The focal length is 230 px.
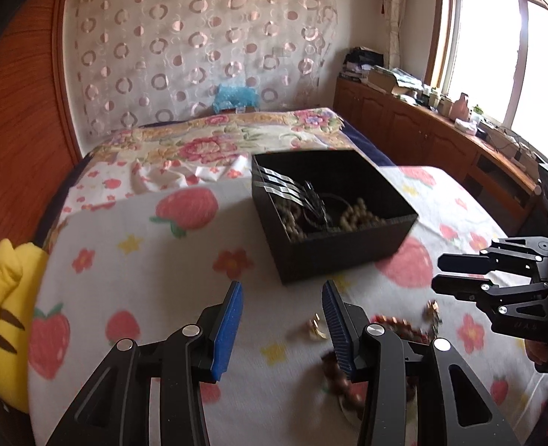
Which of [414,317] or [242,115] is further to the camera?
[242,115]

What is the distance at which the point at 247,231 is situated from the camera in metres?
0.233

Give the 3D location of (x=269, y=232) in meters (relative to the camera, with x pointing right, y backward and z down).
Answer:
(-0.004, -0.202, 0.008)

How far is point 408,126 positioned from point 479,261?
1518mm

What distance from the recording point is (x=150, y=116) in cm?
161.2

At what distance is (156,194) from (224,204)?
98 millimetres

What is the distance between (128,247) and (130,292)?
5.7cm

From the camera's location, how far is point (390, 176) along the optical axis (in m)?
0.333

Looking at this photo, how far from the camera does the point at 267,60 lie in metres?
1.604

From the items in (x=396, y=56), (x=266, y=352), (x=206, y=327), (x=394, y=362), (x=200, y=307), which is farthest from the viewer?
(x=396, y=56)

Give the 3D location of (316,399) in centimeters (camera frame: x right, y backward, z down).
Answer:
(2.7, -12.1, 11.9)

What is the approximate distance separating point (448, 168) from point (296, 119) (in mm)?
969

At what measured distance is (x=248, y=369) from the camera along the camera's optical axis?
0.137 meters

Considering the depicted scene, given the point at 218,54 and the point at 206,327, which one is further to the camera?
the point at 218,54

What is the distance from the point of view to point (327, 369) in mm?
127

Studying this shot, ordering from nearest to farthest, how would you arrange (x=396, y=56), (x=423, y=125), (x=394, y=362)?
1. (x=394, y=362)
2. (x=423, y=125)
3. (x=396, y=56)

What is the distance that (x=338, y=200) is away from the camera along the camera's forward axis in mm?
258

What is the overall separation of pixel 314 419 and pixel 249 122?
1287 millimetres

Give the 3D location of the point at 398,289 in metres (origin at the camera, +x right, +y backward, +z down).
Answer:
(0.116, -0.187, 0.061)

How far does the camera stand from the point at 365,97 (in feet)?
5.246

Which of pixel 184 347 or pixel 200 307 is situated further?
pixel 200 307

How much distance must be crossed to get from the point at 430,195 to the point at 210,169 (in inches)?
27.50

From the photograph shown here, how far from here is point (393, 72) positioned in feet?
4.114
